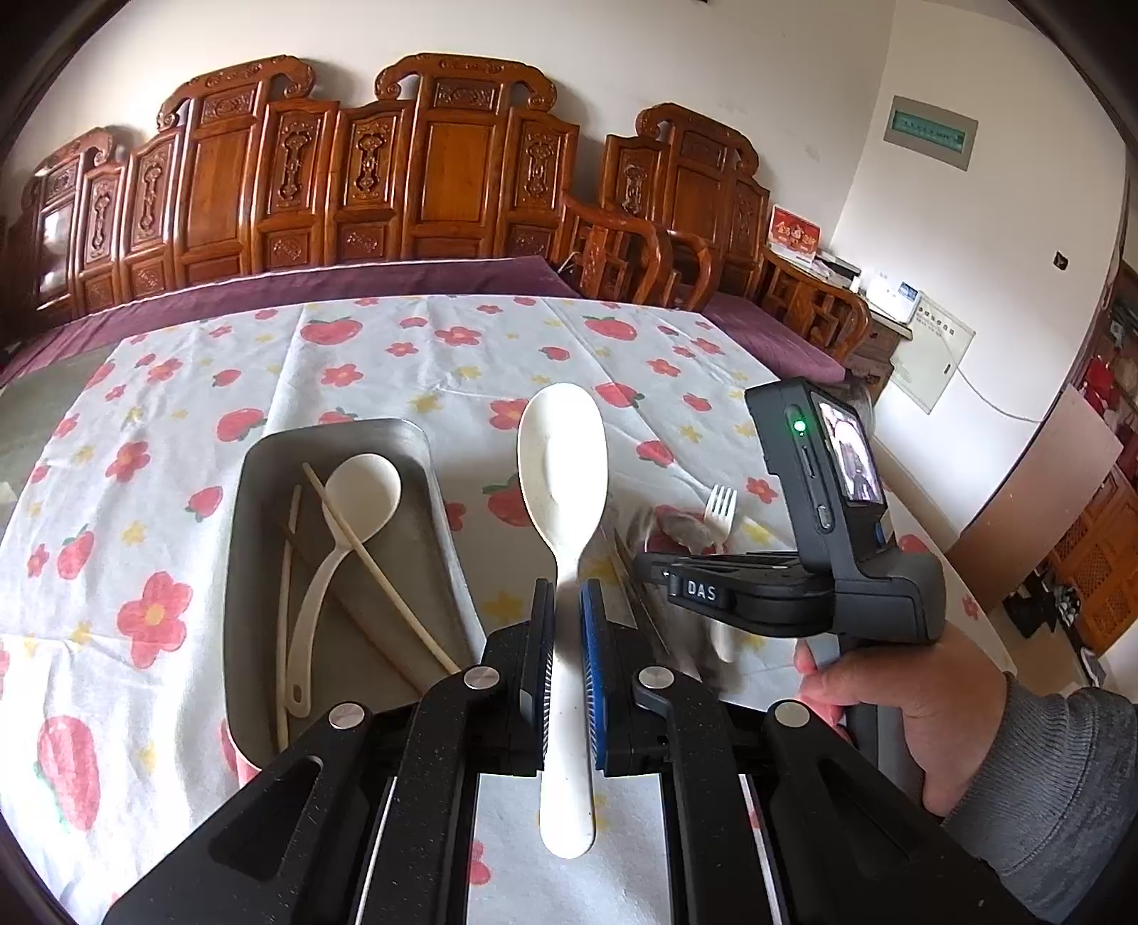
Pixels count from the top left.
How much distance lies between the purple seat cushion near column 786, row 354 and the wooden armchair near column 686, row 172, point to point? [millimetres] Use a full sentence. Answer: The purple seat cushion near column 786, row 354 and the wooden armchair near column 686, row 172 are 753 millimeters apart.
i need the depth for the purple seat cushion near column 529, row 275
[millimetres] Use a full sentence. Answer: In camera coordinates, the purple seat cushion near column 529, row 275 has a depth of 1032 millimeters.
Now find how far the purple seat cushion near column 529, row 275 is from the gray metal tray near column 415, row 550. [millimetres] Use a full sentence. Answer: distance from the gray metal tray near column 415, row 550 to the purple seat cushion near column 529, row 275 is roughly 959 millimeters
